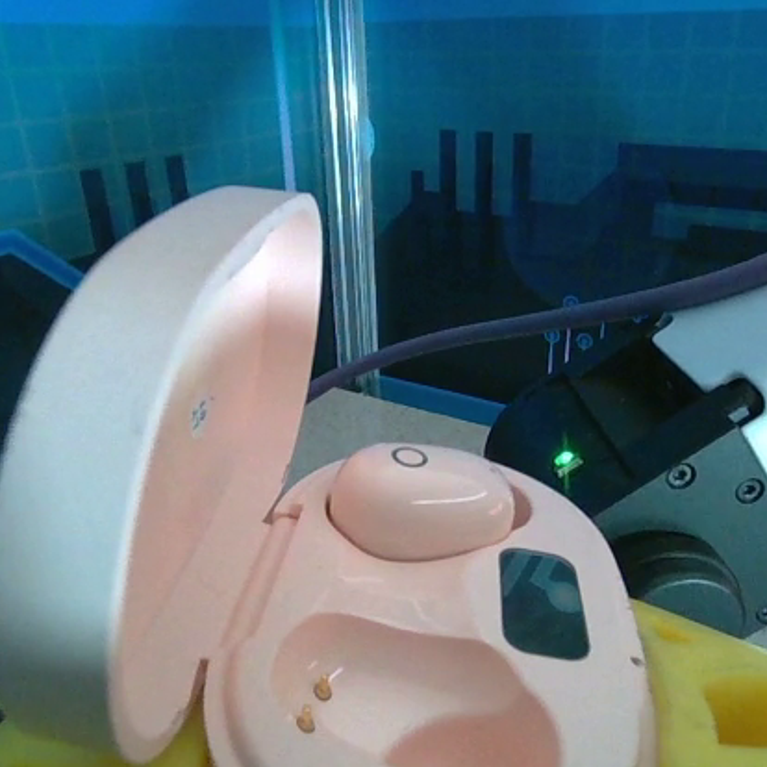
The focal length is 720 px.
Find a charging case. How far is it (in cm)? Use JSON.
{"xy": [149, 401], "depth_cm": 4.1}
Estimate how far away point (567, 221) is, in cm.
72.8
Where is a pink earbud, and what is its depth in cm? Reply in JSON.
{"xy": [408, 502], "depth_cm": 7.7}
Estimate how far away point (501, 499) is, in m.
0.081
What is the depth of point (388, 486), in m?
0.078
